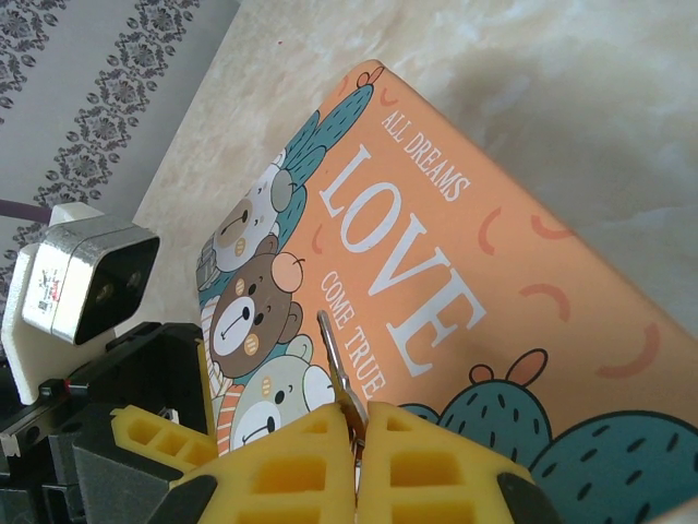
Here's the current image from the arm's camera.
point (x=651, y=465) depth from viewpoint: 2.8 inches
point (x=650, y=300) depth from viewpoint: 3.2 inches
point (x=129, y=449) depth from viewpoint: 5.6 inches
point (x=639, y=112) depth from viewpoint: 6.5 inches
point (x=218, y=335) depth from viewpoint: 6.9 inches
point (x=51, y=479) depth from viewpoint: 5.9 inches
